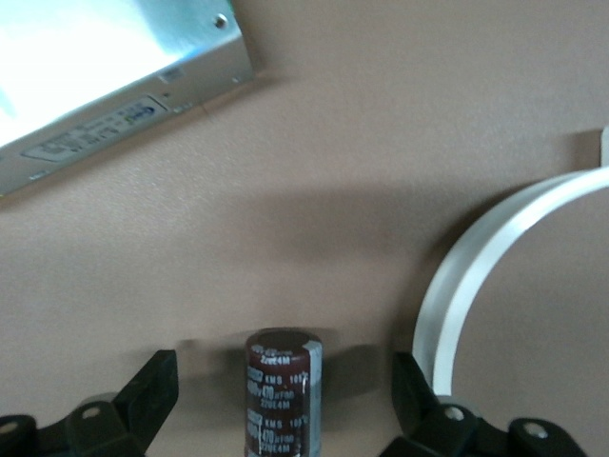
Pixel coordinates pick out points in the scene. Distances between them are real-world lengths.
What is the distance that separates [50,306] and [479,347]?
184 mm

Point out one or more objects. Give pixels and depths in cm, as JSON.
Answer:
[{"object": "maroon capacitor", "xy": [284, 390], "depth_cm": 13.0}]

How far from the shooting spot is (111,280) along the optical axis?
0.153 meters

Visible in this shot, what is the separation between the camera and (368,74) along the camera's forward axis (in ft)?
0.497

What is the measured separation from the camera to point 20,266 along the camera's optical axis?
0.151 metres

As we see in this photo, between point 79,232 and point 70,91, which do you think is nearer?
point 70,91

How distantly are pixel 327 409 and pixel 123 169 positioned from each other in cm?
13.4

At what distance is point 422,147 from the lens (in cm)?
15.5

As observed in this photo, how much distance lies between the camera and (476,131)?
155 millimetres

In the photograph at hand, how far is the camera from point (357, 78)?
152 mm

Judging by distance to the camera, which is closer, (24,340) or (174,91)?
(174,91)

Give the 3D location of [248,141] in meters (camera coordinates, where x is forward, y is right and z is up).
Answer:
(0.152, -0.024, 0.037)

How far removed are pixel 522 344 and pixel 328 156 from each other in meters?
0.119

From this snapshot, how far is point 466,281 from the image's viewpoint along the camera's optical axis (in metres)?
0.134

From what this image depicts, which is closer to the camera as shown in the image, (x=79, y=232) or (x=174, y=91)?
(x=174, y=91)

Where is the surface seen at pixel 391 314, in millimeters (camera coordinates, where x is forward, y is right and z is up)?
(159, 36, -35)

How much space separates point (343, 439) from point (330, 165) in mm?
120

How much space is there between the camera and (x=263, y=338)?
14.7 centimetres
